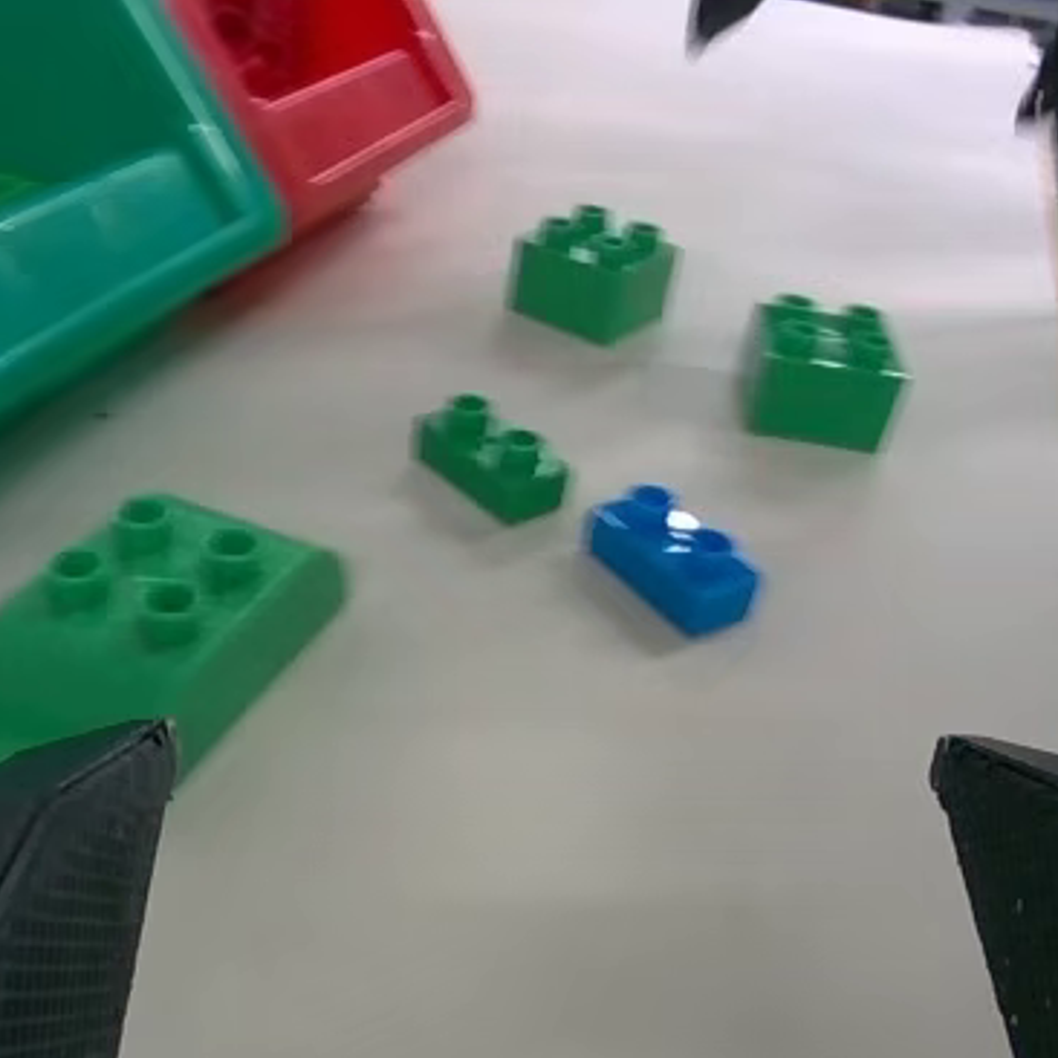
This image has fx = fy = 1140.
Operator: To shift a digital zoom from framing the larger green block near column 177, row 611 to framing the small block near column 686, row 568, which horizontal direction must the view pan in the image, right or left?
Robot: Right.
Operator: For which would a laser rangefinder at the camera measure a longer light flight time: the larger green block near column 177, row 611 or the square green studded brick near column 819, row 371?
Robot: The square green studded brick.
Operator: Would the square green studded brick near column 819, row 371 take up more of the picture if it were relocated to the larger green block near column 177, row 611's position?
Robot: Yes.
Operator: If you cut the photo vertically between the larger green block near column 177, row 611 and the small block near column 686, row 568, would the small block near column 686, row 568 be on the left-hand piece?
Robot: No.
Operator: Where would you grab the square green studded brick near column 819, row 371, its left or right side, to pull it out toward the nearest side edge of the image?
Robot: Right.
